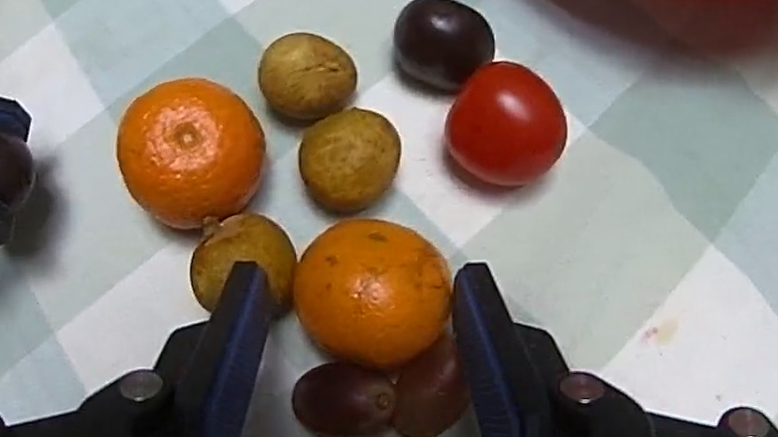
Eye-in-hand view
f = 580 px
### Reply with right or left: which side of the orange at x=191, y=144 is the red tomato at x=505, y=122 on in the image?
right

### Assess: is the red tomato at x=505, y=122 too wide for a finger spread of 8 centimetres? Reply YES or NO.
NO

